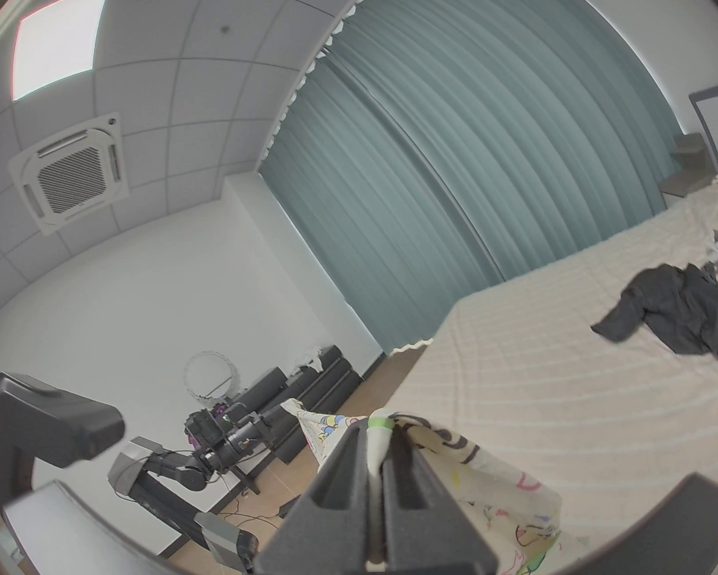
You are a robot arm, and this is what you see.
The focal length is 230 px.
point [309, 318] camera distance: 252.9 cm
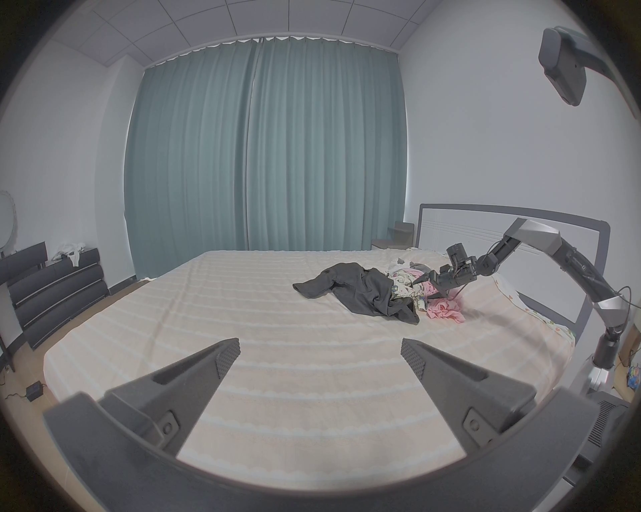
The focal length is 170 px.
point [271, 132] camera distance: 140.4 cm
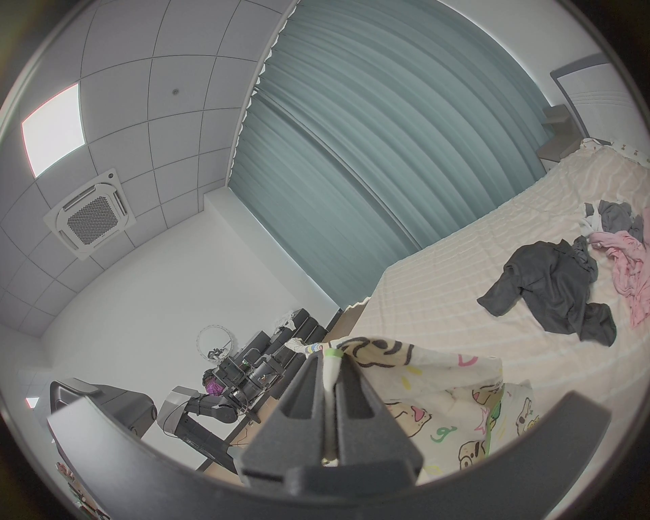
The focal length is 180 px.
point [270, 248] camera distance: 263.3 cm
